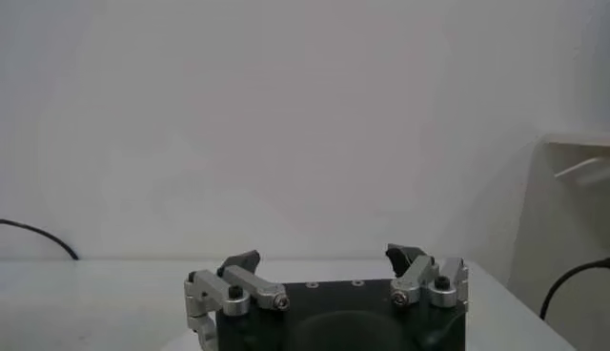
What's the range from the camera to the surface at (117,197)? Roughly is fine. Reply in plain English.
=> Looking through the camera, the surface at (117,197) is about 0.56 m away.
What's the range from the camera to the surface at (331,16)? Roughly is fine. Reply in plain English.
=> Looking through the camera, the surface at (331,16) is about 0.49 m away.
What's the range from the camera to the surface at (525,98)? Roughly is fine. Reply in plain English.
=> Looking through the camera, the surface at (525,98) is about 0.51 m away.
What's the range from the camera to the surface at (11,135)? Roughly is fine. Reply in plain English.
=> Looking through the camera, the surface at (11,135) is about 0.55 m away.
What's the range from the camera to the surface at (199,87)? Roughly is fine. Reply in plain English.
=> Looking through the camera, the surface at (199,87) is about 0.52 m away.
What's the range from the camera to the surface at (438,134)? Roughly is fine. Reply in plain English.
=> Looking through the camera, the surface at (438,134) is about 0.53 m away.
